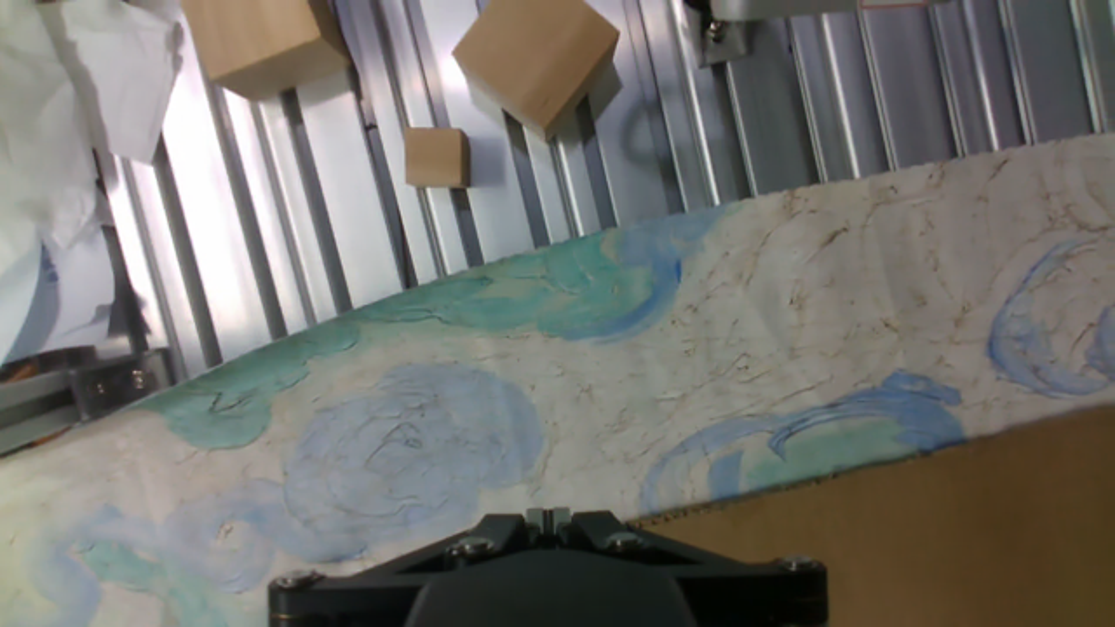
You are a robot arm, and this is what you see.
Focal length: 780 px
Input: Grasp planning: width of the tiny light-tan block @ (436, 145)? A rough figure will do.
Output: Somewhere near 3 centimeters.
